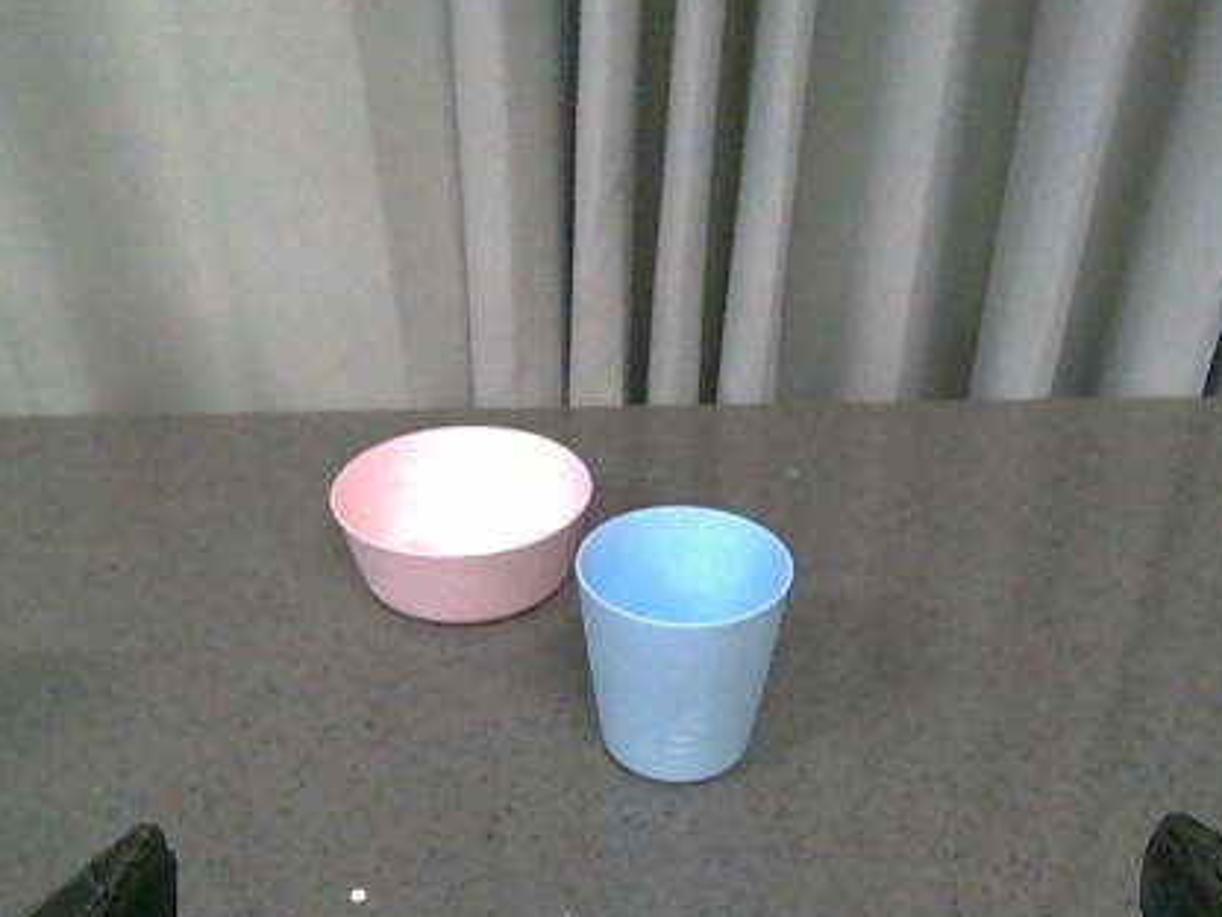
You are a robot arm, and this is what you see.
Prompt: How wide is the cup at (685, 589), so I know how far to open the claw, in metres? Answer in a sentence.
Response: The cup at (685, 589) measures 0.064 m across.

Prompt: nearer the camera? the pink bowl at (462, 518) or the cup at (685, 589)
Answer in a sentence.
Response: Weighing the pink bowl at (462, 518) against the cup at (685, 589) for camera distance, the nearer is the cup.

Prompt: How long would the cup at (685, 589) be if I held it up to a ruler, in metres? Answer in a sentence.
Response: The actual length of the cup at (685, 589) is close to 0.103 m.

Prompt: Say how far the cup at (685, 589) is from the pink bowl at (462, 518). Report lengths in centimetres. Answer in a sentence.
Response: Going straight from the cup at (685, 589) to the pink bowl at (462, 518) covers 17.6 cm.

